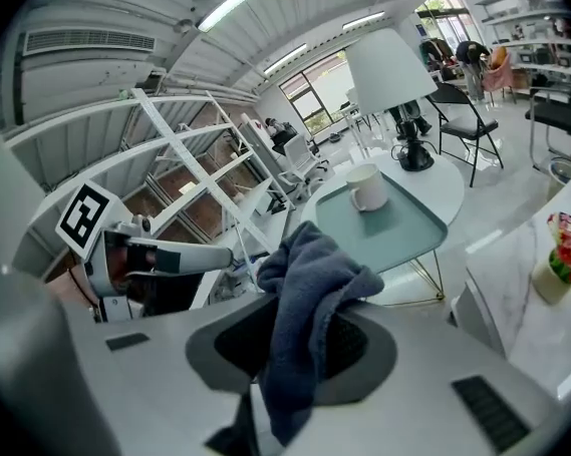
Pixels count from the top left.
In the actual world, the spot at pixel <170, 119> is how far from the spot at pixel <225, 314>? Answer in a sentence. The distance of the spot at pixel <170, 119> from the spot at pixel <225, 314> is about 2.018 m.
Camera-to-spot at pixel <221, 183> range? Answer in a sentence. The estimated depth of the spot at pixel <221, 183> from the camera is 1.871 m.
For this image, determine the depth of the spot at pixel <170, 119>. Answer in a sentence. From the viewpoint of this photo, the spot at pixel <170, 119> is 1.165 m away.
